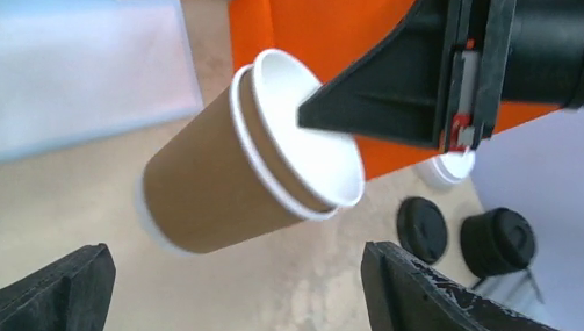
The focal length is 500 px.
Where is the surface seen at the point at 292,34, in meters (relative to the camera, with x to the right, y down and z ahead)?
(-0.001, -0.121, 0.462)

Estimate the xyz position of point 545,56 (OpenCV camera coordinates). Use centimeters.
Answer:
(11.2, -4.8, 22.7)

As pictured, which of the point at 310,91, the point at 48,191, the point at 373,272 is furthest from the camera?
the point at 48,191

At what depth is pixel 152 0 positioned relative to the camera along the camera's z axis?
0.438 m

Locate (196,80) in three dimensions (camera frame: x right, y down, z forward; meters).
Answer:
(-0.090, -0.079, 0.464)

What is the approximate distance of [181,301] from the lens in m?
0.409

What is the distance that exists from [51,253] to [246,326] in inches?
7.13

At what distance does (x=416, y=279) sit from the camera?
0.369 ft

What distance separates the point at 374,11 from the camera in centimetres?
38.2

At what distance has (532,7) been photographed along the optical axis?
0.744 feet

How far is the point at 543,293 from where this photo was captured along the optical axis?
78.2 cm

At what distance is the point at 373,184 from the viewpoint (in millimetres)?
613

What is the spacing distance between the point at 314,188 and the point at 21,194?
0.241 m

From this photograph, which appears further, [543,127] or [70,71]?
[543,127]

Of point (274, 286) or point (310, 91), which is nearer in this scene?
point (310, 91)

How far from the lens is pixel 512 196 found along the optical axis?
2.542ft

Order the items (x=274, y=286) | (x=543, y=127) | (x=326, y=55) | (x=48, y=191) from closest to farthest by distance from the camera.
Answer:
(x=48, y=191) < (x=326, y=55) < (x=274, y=286) < (x=543, y=127)

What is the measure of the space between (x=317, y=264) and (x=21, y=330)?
440mm

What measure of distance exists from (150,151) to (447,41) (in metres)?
0.277

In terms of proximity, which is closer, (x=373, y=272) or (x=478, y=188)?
(x=373, y=272)

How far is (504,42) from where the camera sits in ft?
0.727

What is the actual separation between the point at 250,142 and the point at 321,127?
0.223 feet

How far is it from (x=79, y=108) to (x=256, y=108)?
224 millimetres
